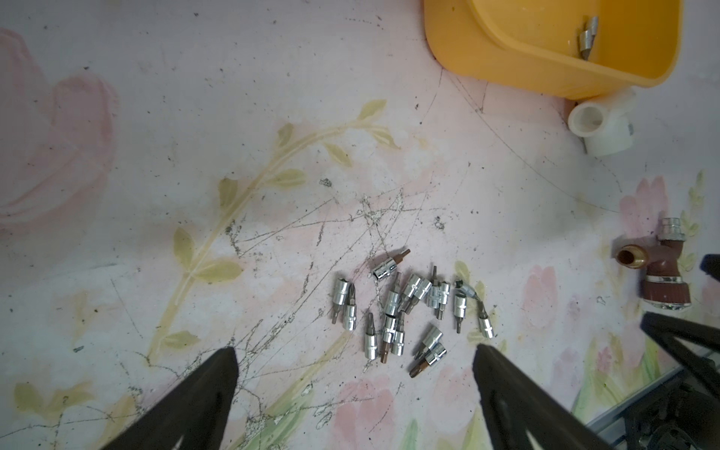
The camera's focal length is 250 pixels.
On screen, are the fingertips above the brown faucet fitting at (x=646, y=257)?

No.

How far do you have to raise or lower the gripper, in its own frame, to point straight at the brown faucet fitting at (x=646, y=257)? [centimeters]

Go 8.0 cm down.

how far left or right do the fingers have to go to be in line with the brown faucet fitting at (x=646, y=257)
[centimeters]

Just about 33.6 cm right.

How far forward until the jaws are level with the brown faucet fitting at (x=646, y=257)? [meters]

0.179 m more.

